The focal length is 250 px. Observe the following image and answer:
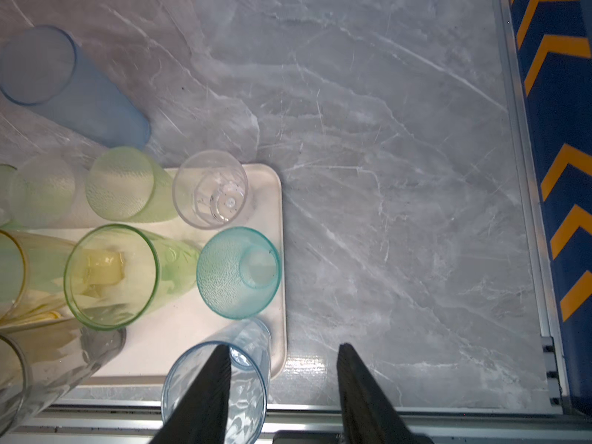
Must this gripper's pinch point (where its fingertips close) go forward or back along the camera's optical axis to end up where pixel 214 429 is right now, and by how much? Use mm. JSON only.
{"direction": "back", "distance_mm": 18}

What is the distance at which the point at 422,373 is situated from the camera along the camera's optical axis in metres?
0.330

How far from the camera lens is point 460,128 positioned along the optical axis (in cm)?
36.8

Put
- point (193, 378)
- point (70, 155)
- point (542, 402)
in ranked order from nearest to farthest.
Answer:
point (193, 378) → point (542, 402) → point (70, 155)

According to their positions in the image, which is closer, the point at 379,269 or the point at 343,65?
the point at 379,269

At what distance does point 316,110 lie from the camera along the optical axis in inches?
14.74

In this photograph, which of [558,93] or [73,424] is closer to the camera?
[73,424]

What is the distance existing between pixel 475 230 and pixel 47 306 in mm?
506

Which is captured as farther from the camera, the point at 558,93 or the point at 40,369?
the point at 558,93

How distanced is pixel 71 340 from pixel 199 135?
0.280 m

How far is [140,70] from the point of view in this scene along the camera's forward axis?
0.387m

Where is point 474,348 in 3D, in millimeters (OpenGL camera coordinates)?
(229, -151, -332)

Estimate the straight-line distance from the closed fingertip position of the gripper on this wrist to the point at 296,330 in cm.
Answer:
25.7

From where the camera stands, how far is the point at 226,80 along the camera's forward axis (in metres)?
0.383

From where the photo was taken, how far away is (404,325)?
0.336 m

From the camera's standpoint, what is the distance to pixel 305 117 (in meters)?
0.373

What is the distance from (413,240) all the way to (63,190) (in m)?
0.426

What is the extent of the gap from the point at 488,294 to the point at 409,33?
377mm

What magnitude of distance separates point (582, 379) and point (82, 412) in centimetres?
66.3

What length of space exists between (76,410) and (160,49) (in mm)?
510

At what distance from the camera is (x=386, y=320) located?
33.8 cm

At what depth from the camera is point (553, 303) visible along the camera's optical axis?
13.44 inches

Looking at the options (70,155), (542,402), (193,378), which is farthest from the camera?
(70,155)

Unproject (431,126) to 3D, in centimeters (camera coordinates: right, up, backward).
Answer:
(19.8, 13.2, -36.9)

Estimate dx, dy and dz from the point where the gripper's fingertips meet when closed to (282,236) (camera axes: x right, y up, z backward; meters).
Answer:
(-0.014, 0.030, -0.247)

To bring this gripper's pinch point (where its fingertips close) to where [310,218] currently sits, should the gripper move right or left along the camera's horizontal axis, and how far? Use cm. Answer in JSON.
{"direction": "right", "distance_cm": 2.5}

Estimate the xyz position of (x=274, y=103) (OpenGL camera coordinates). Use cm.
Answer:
(-3.3, 17.1, -37.7)
